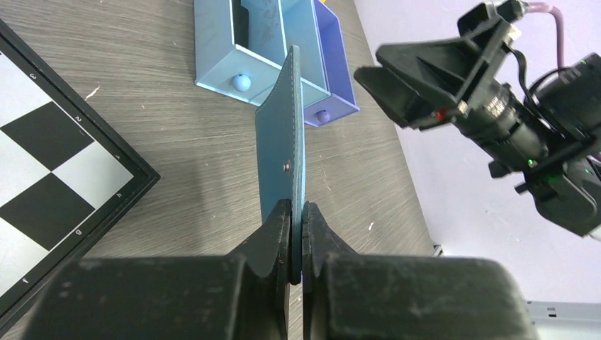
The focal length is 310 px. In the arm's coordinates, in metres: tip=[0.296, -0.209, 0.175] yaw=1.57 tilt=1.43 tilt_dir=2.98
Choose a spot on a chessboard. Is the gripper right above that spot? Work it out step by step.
Chessboard: at (76, 176)
Where the gripper would land: (147, 256)
Offset right in the image ≈ -0.068 m
Offset up in the image ≈ 0.038 m
Image right, in the arm's axes = (cos(yaw), sin(yaw)) = (cos(1.57), sin(1.57)) = (0.001, 1.000)
Image up, in the arm's axes = (-sin(yaw), cos(yaw)) = (-1.000, 0.001)
Move = offset right × image right + offset up × image up = -0.068 × (0.001, 1.000) + 0.038 × (-1.000, 0.001) = (-0.038, -0.068) m
New position = tip + move = (0.296, -0.209) + (-0.038, -0.068) = (0.258, -0.277) m
Distance to move = √((-0.038)² + (-0.068)²) = 0.078 m
Lined up (within 0.02 m)? 0.078 ≥ 0.02, so no
